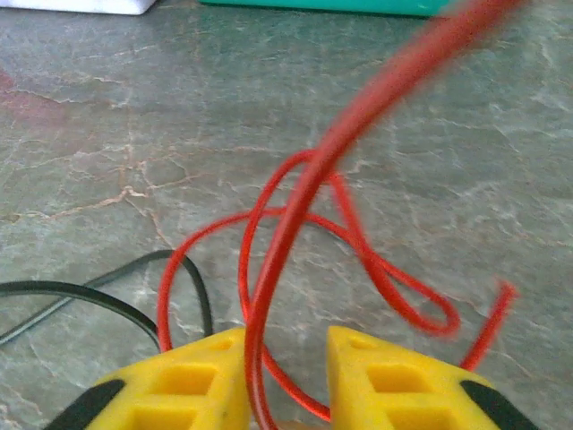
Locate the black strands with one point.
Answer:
[89,296]

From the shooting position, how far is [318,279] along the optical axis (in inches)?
4.80

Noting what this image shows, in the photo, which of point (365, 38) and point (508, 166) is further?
point (365, 38)

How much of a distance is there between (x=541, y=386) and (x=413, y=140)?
0.312ft

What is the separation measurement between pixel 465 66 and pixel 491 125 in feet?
0.129

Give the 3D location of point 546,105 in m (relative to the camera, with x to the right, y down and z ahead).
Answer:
(0.107, -0.045, 0.144)

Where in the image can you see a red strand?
[269, 232]

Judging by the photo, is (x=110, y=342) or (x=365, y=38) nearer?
(x=110, y=342)

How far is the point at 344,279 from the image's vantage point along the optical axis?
0.120 metres

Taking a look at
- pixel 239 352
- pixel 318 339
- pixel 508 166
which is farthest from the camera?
pixel 508 166

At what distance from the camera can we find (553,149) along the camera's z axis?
13.3 cm

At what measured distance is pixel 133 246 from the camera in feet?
0.469

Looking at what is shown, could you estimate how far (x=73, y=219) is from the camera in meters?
0.157

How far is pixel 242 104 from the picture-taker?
0.178 meters

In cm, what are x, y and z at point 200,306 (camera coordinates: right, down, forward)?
(-3.1, 3.3, 12.2)

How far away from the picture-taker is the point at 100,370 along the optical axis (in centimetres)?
11.8

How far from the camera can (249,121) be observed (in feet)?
0.560

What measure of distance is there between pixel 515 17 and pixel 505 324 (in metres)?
0.160

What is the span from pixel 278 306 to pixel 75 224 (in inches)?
4.04
